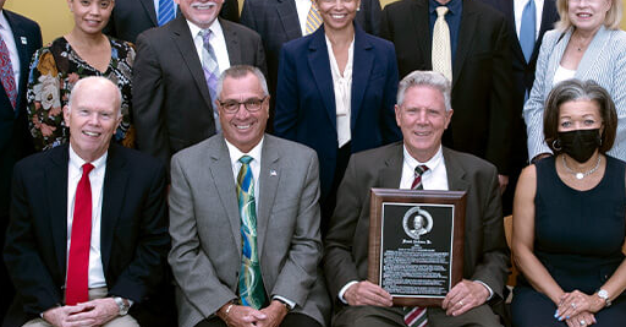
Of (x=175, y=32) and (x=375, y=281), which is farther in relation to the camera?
(x=175, y=32)

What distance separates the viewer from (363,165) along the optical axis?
3.08m

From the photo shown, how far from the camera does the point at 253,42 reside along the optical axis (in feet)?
11.8

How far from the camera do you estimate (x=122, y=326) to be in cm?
293

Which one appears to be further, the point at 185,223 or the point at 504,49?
the point at 504,49

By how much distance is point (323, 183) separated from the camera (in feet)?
11.7

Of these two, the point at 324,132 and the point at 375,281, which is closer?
the point at 375,281

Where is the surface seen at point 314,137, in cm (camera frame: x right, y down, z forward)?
(1, -13, 351)

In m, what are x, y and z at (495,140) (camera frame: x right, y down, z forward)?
(0.96, -0.12, 3.78)

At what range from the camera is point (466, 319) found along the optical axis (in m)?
2.92

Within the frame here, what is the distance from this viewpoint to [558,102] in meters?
2.98

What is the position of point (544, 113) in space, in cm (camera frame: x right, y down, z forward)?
(97, -21, 302)

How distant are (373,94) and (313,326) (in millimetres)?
1135

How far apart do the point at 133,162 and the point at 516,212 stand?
64.4 inches

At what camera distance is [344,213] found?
3.12 metres

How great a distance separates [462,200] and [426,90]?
479 millimetres

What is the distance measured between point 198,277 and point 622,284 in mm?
1723

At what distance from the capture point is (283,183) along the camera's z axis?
120 inches

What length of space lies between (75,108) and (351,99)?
1264 mm

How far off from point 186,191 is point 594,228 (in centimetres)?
168

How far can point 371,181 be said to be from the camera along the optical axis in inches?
121
